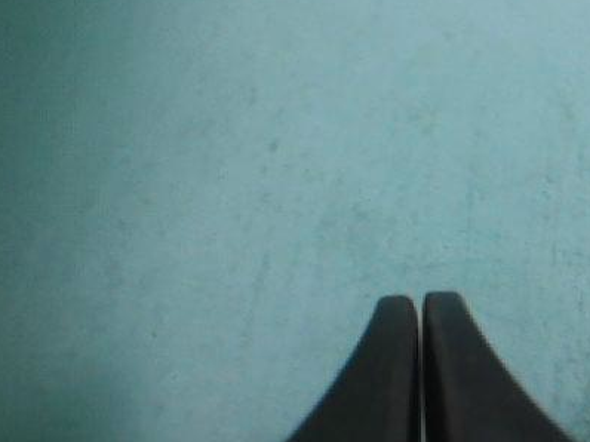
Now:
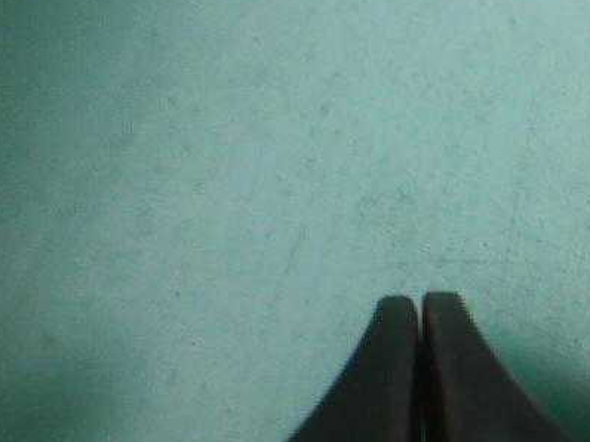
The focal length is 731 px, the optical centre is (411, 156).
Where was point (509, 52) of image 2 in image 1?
[448, 64]
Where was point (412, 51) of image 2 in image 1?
[353, 78]
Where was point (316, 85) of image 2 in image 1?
[263, 124]
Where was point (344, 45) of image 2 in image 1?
[286, 83]
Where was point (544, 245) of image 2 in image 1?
[503, 239]
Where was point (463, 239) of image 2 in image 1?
[422, 245]
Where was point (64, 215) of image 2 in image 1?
[41, 279]
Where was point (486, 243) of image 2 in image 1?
[446, 246]
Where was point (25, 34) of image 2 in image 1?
out of view
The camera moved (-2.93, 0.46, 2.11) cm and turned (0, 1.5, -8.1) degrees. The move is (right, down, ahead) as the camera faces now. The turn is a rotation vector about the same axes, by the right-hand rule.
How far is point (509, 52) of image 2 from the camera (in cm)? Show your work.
Same point in image 1: (448, 64)
Lens distortion: small
Without the rotation = (448, 64) rotated by (0, -1.5, 8.1) degrees = (441, 69)
Shift in x = 441 − 509 = -68 px
Pixels from centre = 441 − 411 = 30 px
Depth = (focal length × move right − pixels from centre × move ahead) / shift = (731 × (-2.93) − 30 × 2.11) / (-68) = (-2141.83 − 63.3) / (-68) = -2205.13 / (-68) = 32.4 cm
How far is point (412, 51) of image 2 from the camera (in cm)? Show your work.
Same point in image 1: (353, 78)
Lens distortion: small
Without the rotation = (353, 78) rotated by (0, -1.5, 8.1) degrees = (345, 69)
Shift in x = 345 − 412 = -67 px
Pixels from centre = 345 − 411 = -66 px
Depth = (focal length × move right − pixels from centre × move ahead) / shift = (731 × (-2.93) − (-66) × 2.11) / (-67) = (-2141.83 − (-139.26)) / (-67) = -2002.57 / (-67) = 29.9 cm
